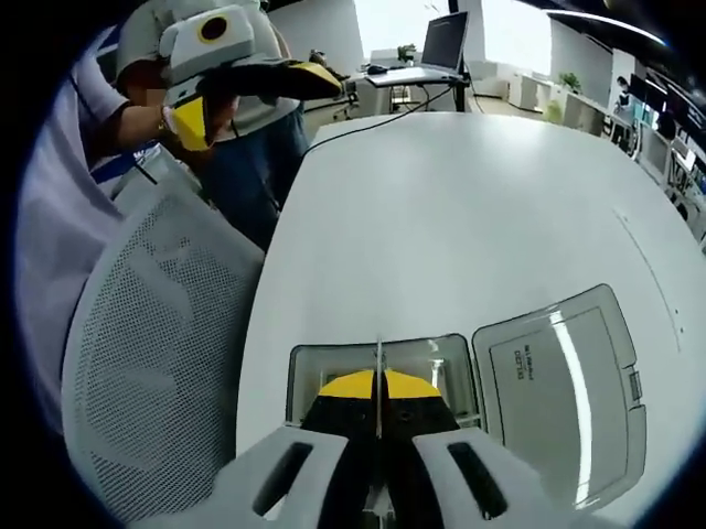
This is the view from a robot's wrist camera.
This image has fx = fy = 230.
[request] Which of the two, the spot at <535, 410> or the spot at <408, 95>, is further from the camera?
[reply] the spot at <408, 95>
[request] Distance of the spot at <217, 222> from the lens? Round it.
[reply] 23 centimeters
[request] What is the distance between the camera and the spot at <246, 208>? Round it.
[reply] 52 centimeters
[request] Give the depth of the spot at <500, 429> relative to the camera. Round it.
[reply] 10 centimeters
